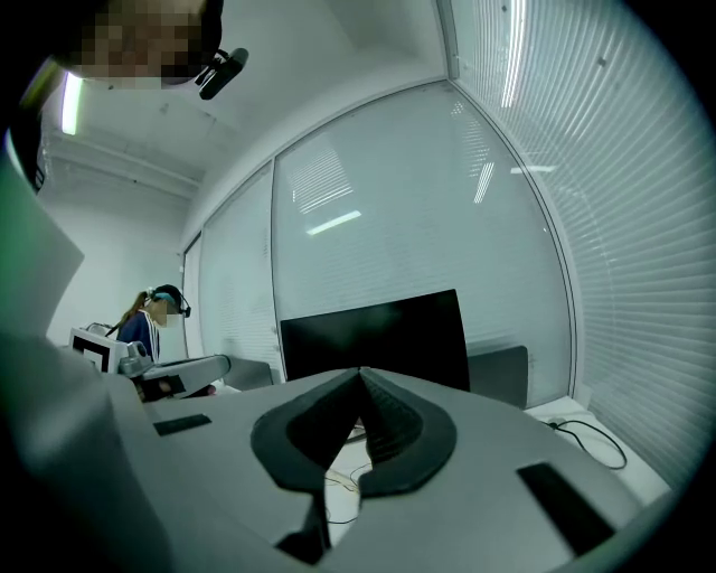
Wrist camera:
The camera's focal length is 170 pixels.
| the spot at pixel x=214, y=186 observed depth (centimetres) | 142.1 |
| the spot at pixel x=483, y=282 depth estimate (centimetres) | 48.4 |
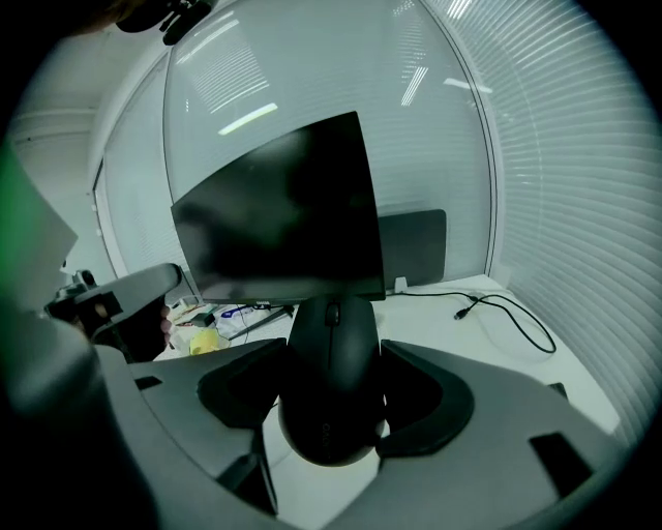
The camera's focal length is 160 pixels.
| the mouse seen at x=331, y=372 observed depth (centimetres) | 7.1 |
| the spot at pixel x=205, y=318 depth estimate (centimetres) | 45.5 |
